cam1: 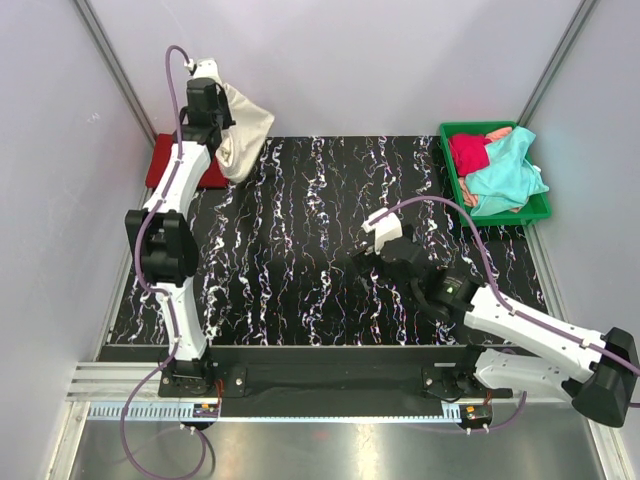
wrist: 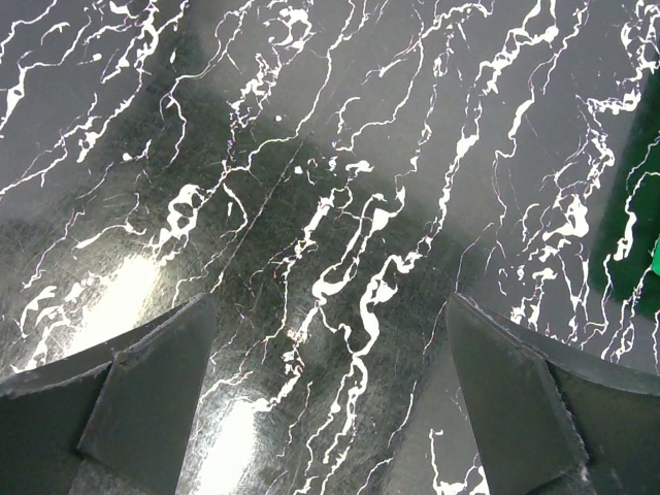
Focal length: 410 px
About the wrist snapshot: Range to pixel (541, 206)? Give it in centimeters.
Depth: 36.9 cm.
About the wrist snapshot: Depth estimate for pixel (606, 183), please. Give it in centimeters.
It's roughly 38.5 cm from the lens.
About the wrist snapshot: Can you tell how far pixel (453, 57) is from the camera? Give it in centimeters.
Somewhere near 38.2 cm.
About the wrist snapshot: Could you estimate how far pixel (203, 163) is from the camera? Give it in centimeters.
Around 32.8 cm.
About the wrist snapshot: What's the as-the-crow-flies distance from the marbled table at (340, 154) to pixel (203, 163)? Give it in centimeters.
Roughly 11.4 cm in a straight line.
